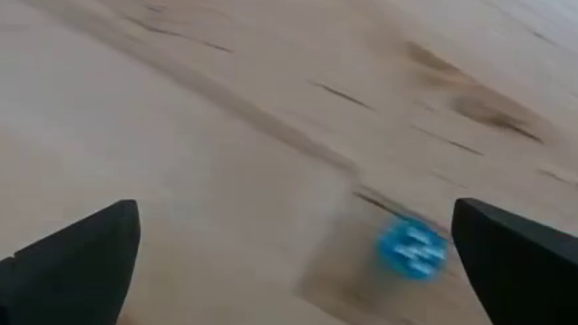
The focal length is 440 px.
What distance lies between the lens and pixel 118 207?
0.096m

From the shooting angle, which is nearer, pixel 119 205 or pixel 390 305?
pixel 119 205

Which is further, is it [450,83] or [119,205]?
[450,83]

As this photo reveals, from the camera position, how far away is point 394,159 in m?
0.139

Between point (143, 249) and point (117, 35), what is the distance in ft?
0.224

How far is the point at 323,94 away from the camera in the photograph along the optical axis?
13.8cm

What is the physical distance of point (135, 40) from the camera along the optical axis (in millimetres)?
133

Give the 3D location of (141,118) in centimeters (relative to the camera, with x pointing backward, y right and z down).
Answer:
(-13.3, -4.7, -1.4)

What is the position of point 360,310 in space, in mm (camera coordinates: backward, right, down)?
(-136, 22, 45)

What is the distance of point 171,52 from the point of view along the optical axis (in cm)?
13.4

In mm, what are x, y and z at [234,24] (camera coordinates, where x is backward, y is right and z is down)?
(-137, -18, -45)

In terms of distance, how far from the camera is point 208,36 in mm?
136

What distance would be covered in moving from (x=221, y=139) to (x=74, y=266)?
6.8cm

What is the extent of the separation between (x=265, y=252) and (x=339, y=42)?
0.233 feet

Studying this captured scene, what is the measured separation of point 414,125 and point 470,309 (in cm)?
6.0

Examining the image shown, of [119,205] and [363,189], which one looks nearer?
[119,205]

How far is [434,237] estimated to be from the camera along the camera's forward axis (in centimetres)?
12.7

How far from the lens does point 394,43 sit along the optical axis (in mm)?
141

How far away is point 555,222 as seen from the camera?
143 mm

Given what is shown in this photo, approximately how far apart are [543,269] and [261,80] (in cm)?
9.0

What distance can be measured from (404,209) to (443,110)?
0.035 metres
